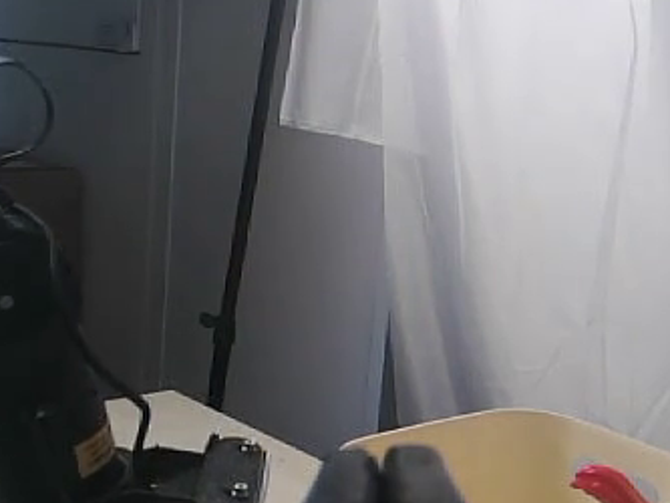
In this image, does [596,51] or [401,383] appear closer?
[596,51]

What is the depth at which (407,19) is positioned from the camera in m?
1.20

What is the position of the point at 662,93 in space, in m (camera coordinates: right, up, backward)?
(0.302, 0.145, -0.903)

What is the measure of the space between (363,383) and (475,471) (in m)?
0.70

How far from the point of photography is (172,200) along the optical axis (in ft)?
6.06

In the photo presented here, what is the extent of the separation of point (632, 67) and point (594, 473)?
504 millimetres

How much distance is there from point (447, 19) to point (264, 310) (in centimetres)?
65.9

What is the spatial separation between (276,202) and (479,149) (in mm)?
548

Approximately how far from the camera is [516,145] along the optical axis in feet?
3.44

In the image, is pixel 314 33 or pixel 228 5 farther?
pixel 228 5

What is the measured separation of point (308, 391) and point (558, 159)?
2.224 feet

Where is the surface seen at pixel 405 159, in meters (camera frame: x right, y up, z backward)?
(0.090, 0.117, -1.258)

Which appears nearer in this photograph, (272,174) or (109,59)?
(272,174)

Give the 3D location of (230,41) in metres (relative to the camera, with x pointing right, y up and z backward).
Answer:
(-0.175, 0.353, -1.679)

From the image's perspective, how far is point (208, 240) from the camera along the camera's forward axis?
1.77m

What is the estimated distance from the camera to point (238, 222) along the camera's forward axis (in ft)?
4.34

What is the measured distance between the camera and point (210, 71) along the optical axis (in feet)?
5.68

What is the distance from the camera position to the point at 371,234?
1416 mm

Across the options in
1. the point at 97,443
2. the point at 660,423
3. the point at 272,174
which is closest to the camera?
the point at 97,443

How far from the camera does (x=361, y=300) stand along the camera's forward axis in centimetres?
144.2

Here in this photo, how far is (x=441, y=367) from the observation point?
4.112 ft

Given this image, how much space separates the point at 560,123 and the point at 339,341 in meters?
0.60

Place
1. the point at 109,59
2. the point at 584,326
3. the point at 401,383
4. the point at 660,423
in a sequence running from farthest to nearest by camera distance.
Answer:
the point at 109,59
the point at 401,383
the point at 584,326
the point at 660,423
